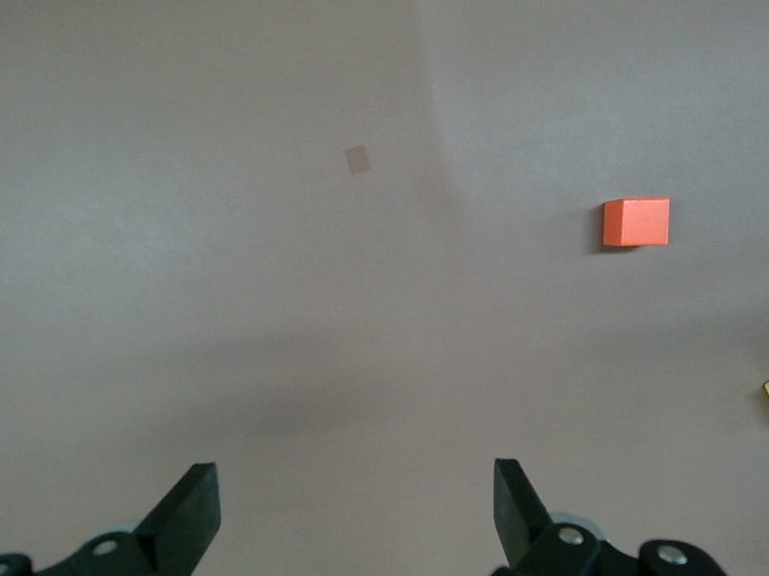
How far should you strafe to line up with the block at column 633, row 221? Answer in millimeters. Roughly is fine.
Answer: Right: 267 mm
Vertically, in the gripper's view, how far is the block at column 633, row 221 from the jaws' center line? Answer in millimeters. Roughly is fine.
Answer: Up: 109 mm
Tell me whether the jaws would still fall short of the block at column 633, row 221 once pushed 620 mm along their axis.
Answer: No
